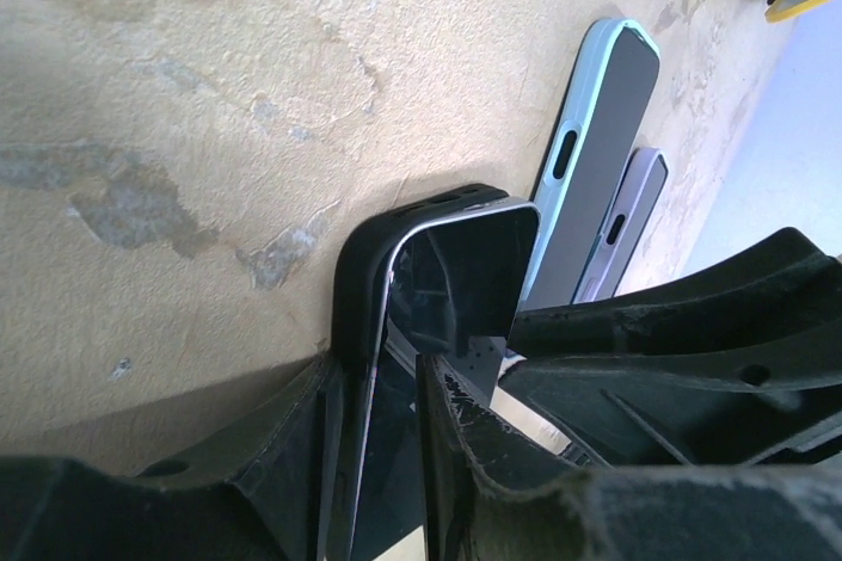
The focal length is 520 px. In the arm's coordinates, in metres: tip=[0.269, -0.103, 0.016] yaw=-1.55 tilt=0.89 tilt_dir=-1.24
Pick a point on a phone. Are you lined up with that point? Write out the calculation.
Phone: pixel (601, 149)
Going straight down, the gripper lands at: (379, 366)
Offset right in the picture ~ 0.142 m
Offset up in the picture ~ 0.027 m
Picture right, in the arm's axes = (cos(yaw), sin(yaw)) = (cos(-1.55), sin(-1.55)) = (0.021, -1.000)
Picture up, in the arm's axes = (-sin(yaw), cos(yaw)) = (1.000, 0.021)
Move = offset right * picture right + offset up * picture up = 0.142 * (0.021, -1.000) + 0.027 * (1.000, 0.021) = (0.030, -0.141) m
Target = tip + move = (0.269, -0.103) + (0.030, -0.141) = (0.299, -0.244) m
Length of the move = sqrt(0.030**2 + (-0.141)**2) = 0.144 m
Lined up (within 0.02 m)? 0.144 >= 0.02, so no
